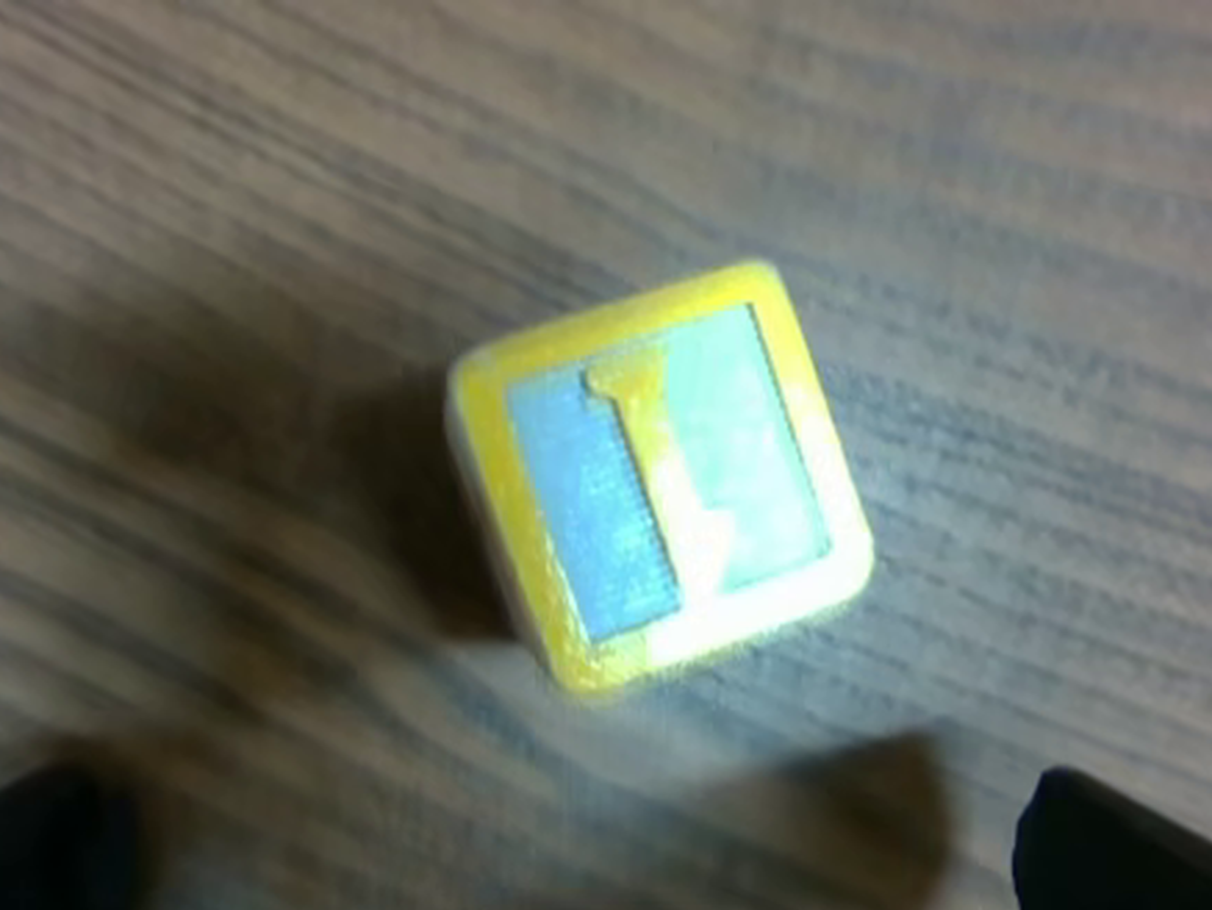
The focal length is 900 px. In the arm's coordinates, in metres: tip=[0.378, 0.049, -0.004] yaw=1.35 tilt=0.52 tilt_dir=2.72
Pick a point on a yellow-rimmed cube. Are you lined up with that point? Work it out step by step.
Yellow-rimmed cube: at (661, 478)
Going straight down, the gripper lands at: (523, 801)
Offset right in the picture ≈ 0.009 m
Offset up in the picture ≈ 0.035 m
Picture right, in the arm's axes = (cos(yaw), sin(yaw)) = (cos(1.35), sin(1.35)) = (0.219, 0.976)
Picture up, in the arm's axes = (-sin(yaw), cos(yaw)) = (-0.976, 0.219)
Move = offset right × picture right + offset up × picture up = 0.009 × (0.219, 0.976) + 0.035 × (-0.976, 0.219) = (-0.032, 0.016) m
Target = tip + move = (0.378, 0.049) + (-0.032, 0.016) = (0.346, 0.065) m
Length of the move = √((-0.032)² + 0.016²) = 0.036 m
Lined up (within 0.02 m)? 0.036 ≥ 0.02, so no
